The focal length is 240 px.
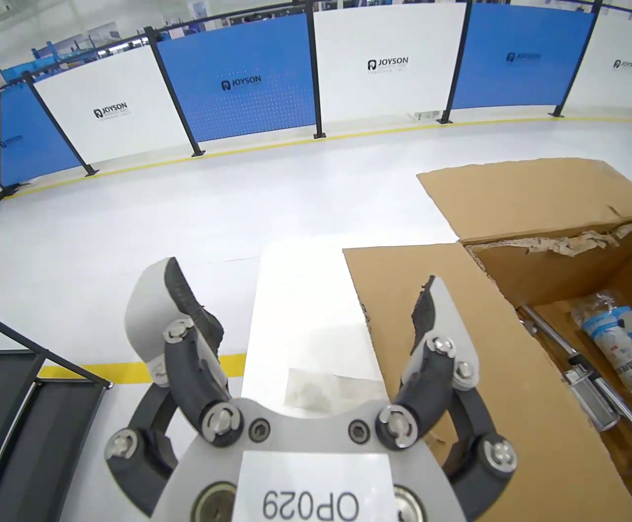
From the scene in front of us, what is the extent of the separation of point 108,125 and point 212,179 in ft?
4.85

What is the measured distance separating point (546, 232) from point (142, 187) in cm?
280.8

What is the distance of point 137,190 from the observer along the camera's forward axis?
2.20 m

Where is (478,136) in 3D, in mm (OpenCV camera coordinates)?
(1766, -1340, 2317)

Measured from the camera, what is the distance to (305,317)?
1.252ft

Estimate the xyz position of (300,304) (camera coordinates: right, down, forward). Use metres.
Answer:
(-0.009, 0.062, 0.399)

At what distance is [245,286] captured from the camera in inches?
49.98

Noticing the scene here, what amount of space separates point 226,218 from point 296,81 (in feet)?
5.43

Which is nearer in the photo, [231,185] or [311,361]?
[311,361]

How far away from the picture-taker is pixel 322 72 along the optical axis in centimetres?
223.9

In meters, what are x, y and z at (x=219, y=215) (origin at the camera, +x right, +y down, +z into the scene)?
(-0.649, -0.387, 1.761)

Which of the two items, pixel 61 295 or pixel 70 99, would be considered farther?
pixel 70 99

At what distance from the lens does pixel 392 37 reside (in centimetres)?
206.1

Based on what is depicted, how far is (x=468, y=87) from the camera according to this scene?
2358mm

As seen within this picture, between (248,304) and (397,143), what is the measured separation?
7.223ft

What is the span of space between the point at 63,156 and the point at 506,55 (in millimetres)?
5003

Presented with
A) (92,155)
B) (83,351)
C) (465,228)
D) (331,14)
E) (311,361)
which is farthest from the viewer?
(92,155)

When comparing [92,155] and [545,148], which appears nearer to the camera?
[545,148]

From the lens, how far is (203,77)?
7.242 ft

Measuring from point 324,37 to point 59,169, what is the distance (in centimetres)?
338.8

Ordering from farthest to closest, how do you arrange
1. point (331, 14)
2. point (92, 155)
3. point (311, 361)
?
point (92, 155), point (331, 14), point (311, 361)

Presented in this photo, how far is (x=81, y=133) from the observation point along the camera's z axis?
2438mm

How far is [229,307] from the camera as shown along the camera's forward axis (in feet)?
3.90
